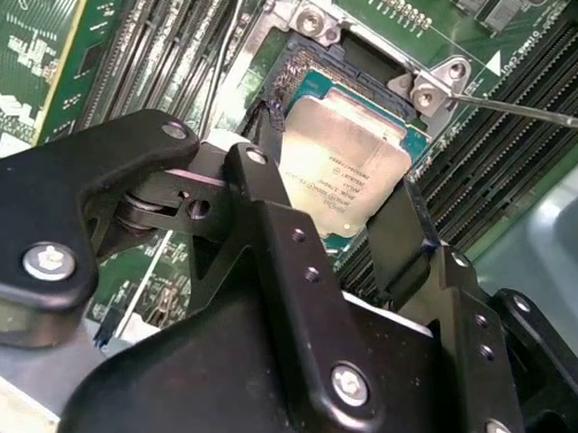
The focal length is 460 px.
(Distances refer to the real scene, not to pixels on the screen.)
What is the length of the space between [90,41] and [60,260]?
0.304ft

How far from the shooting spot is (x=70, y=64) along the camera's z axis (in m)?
0.129

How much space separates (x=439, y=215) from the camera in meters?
0.182

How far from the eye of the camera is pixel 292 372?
0.066 meters

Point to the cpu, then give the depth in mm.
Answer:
[345,172], 149 mm

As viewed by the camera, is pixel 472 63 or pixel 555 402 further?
pixel 472 63

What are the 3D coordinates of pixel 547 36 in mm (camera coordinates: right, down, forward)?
(86, -60, 145)

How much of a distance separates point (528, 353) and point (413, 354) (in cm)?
3.7

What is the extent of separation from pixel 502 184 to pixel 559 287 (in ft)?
0.139

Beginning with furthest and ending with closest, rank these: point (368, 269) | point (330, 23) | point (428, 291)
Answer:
point (368, 269), point (330, 23), point (428, 291)

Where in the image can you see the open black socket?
[309, 63]

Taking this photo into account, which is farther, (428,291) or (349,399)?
(428,291)

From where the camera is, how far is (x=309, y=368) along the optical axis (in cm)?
6.4

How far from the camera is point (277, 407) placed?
2.54 inches

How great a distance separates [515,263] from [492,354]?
0.341 feet

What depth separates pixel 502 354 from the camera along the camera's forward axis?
0.090 meters

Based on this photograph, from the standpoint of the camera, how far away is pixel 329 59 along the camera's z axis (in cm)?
15.1

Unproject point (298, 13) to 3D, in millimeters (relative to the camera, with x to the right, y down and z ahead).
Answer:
(3, -65, 142)

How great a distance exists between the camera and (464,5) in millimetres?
137

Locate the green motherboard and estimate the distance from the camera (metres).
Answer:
[15, 29], 0.153 metres
